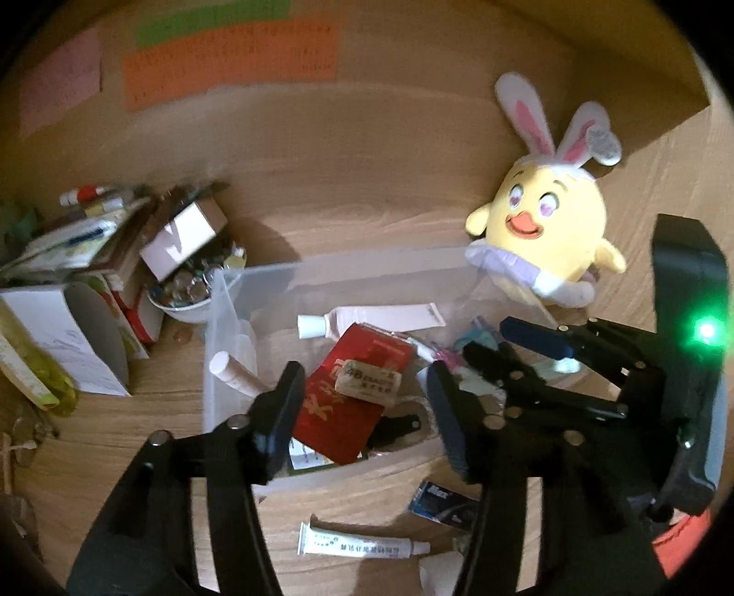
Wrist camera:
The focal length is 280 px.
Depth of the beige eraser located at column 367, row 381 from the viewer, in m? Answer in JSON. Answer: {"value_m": 0.179}
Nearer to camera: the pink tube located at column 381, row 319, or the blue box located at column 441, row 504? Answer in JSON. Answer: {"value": "blue box"}
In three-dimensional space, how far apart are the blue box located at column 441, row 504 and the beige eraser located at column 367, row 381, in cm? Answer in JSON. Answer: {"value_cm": 10.8}
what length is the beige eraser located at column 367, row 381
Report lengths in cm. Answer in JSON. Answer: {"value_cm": 4.3}
